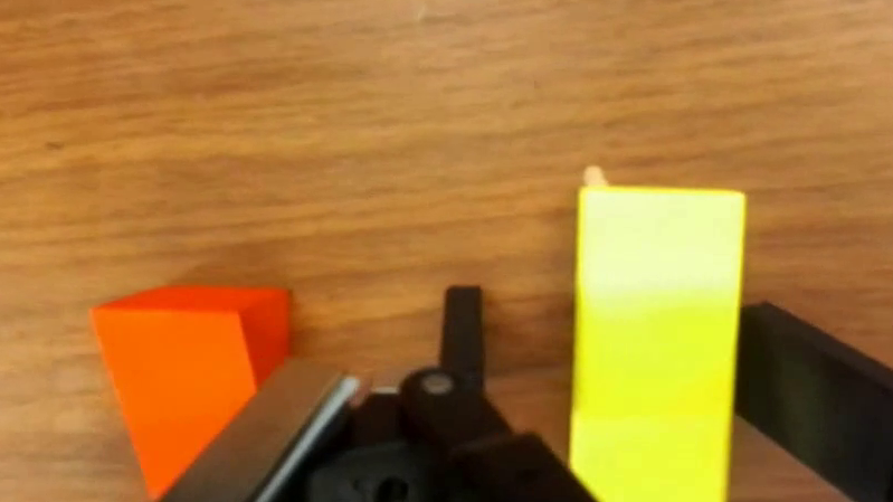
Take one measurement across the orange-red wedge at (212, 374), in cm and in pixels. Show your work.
Actual span ≈ 3.5 cm
Endpoints: (118, 405), (289, 350)
Span in pixels = √((289 - 118)² + (405 - 350)²) = 180 px
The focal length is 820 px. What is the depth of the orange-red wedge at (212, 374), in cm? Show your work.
Distance = focal length · actual span / span in pixels = 820 · 3.5 / 180 = 15.9 cm
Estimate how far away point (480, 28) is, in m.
0.16
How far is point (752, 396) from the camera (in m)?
0.15
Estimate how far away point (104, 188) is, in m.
0.18
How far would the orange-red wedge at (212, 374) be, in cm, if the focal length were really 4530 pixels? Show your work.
Distance = focal length · actual span / span in pixels = 4530 · 3.5 / 180 = 88.1 cm
